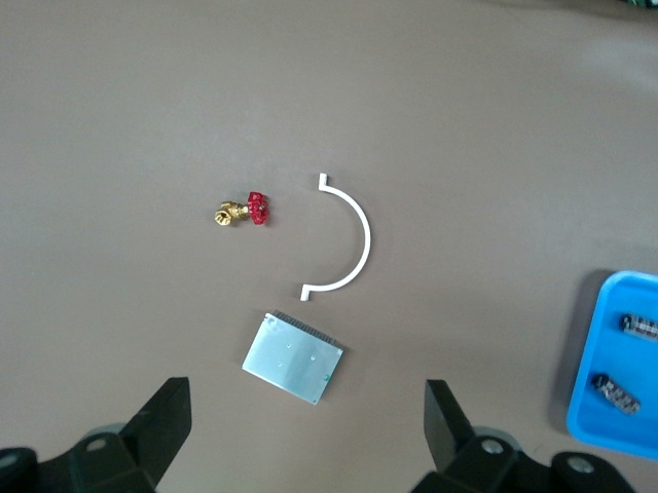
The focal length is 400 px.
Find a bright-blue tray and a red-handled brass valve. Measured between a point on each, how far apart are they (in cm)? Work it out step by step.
Bright-blue tray: at (627, 356), depth ≈ 59.9 cm
Red-handled brass valve: at (257, 210), depth ≈ 59.6 cm
Offset in the image plane ≈ 60.2 cm
Depth offset = 59.9 - 59.6 = 0.3 cm
Total distance = √(offset in the image plane² + depth offset²) = √(60.2² + 0.3²) = 60.2 cm
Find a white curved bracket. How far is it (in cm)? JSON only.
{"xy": [323, 187], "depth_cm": 60.9}
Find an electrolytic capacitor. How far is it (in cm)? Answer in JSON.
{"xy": [604, 384], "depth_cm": 58.3}
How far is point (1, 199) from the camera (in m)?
0.672
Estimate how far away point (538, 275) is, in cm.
60.6
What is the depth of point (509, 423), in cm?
62.7
